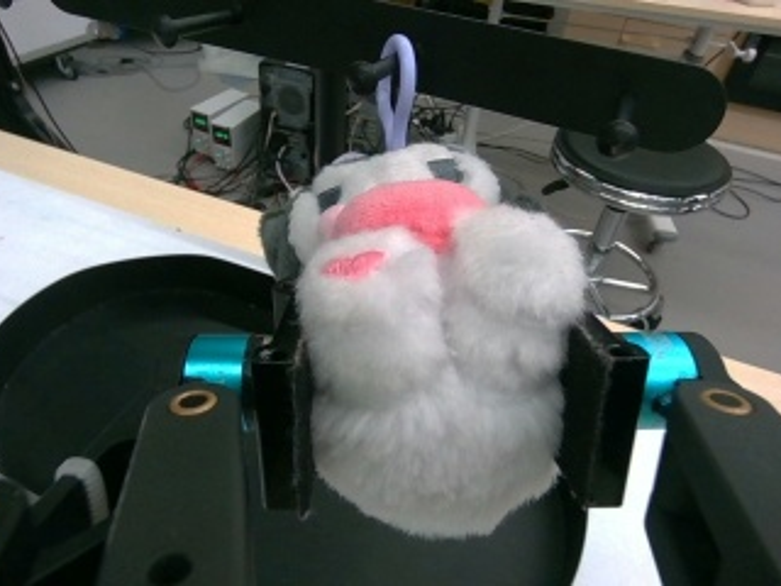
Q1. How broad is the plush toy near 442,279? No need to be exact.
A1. 0.04 m

